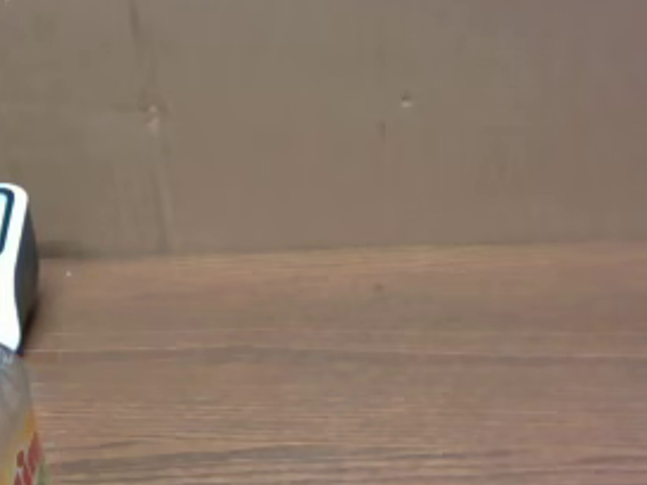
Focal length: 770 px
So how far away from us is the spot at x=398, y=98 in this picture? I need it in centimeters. The depth is 59.2 cm.
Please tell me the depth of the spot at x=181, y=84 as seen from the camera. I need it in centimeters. I'd estimate 59.2 cm.
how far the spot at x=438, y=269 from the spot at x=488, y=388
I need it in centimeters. Roughly 15.5 cm in a straight line.
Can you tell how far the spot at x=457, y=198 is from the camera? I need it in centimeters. It's 62.0 cm away.
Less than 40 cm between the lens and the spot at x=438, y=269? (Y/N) N
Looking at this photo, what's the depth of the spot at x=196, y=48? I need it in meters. Roughly 0.582 m from the viewpoint.
